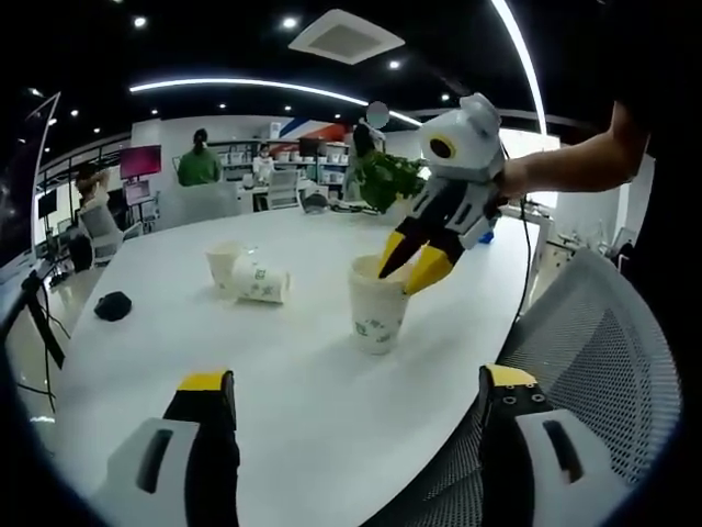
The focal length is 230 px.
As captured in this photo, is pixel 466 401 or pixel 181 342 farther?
pixel 181 342

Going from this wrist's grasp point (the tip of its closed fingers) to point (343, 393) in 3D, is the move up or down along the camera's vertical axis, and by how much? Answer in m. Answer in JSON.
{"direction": "down", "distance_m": 0.081}

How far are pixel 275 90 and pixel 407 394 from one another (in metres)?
5.427

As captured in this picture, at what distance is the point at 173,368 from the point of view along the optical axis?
0.196 metres

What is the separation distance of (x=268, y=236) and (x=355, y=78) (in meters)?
4.378

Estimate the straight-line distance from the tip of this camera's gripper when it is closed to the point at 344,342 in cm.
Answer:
16.8

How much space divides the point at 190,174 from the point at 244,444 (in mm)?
2464

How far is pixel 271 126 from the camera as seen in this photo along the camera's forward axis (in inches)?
179.40

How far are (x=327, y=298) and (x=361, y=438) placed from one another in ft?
0.811

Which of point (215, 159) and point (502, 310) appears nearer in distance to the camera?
point (502, 310)

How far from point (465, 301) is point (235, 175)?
17.555 ft

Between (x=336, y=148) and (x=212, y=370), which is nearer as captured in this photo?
(x=212, y=370)

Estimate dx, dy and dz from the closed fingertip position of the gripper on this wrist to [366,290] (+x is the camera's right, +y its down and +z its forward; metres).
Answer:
(0.013, -0.024, 0.097)

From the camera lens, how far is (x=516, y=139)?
4.042 m

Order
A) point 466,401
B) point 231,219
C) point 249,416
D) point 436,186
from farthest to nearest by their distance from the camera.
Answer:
point 231,219
point 436,186
point 466,401
point 249,416

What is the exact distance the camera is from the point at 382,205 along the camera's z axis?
0.895m

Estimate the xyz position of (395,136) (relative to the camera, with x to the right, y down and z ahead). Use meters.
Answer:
(1.160, -3.709, 6.066)

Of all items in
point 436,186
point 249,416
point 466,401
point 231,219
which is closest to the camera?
point 249,416

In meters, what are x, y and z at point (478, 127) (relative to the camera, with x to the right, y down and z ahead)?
(0.110, -0.121, 0.161)

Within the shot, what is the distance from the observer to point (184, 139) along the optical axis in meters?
3.331

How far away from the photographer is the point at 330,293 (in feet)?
1.306

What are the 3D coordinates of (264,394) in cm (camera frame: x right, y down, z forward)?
(-9.3, 13.4, 19.6)

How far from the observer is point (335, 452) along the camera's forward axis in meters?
0.145

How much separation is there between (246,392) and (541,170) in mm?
419

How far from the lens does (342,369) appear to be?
240 millimetres

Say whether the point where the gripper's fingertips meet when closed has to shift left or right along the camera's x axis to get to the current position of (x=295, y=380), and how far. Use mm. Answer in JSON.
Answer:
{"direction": "left", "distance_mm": 62}

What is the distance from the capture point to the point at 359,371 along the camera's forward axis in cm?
23.7
